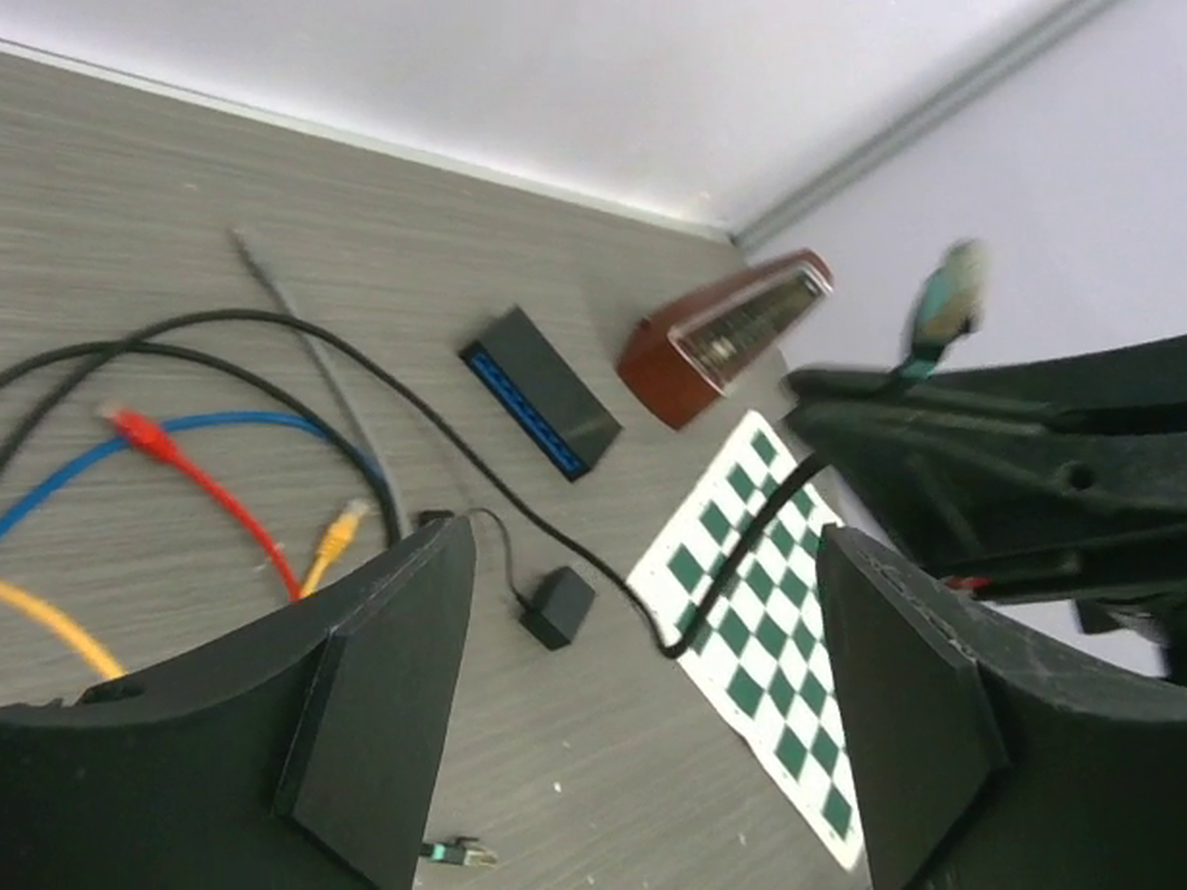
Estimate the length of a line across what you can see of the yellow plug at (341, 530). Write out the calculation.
True size ≈ 6.5 cm
Endpoints: (303, 583), (364, 501)
Size in pixels = √((364 − 303)² + (583 − 501)²) = 102 px
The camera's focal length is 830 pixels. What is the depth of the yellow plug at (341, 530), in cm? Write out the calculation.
Distance = focal length × true size / size in pixels = 830 × 6.5 / 102 = 52.9 cm
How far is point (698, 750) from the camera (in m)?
0.665
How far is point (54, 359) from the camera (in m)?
0.441
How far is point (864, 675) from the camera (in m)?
0.117
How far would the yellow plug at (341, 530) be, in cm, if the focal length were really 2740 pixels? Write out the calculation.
Distance = focal length × true size / size in pixels = 2740 × 6.5 / 102 = 174.6 cm
